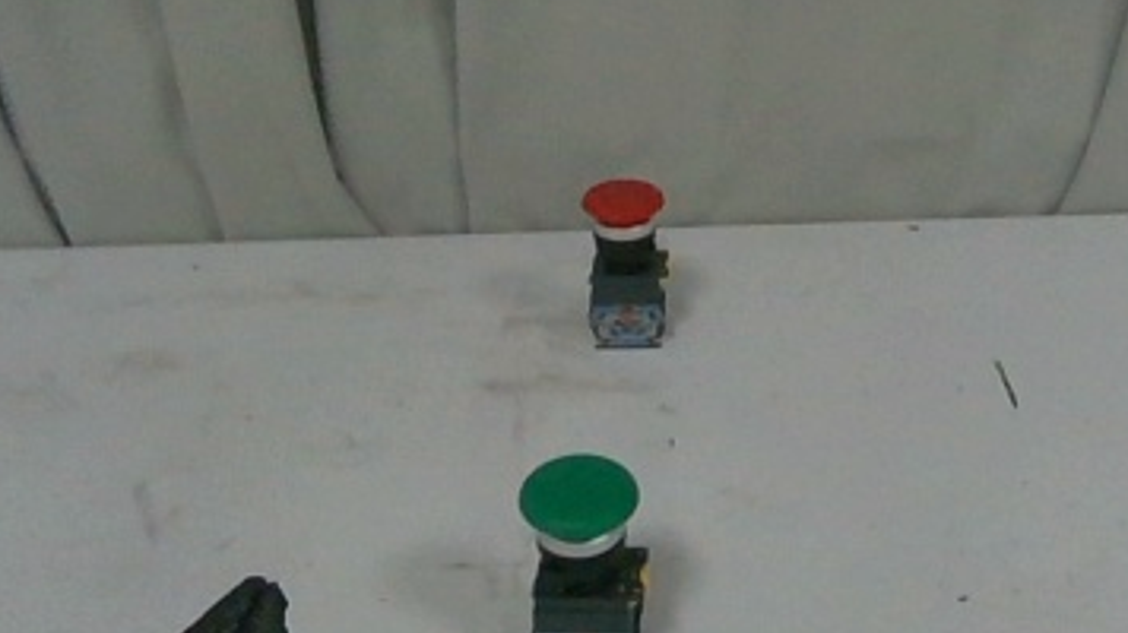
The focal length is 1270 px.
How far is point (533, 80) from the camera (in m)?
0.64
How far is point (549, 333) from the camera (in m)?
0.62
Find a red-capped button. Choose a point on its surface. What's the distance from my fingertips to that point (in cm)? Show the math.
Where the fingertips would meet: at (750, 583), depth: about 10.0 cm
Red-capped button: at (619, 204), depth: about 57.7 cm
Ahead = object depth - fingertip depth = 57.7 - 10.0 = 47.7 cm
Right of the fingertips: about -2.3 cm
Down from the fingertips: about -6.6 cm
Total distance = sqrt(ahead^2 + right^2 + down^2) = sqrt(47.7^2 + (-2.3)^2 + (-6.6)^2) = 48.2 cm
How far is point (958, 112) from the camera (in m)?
0.66
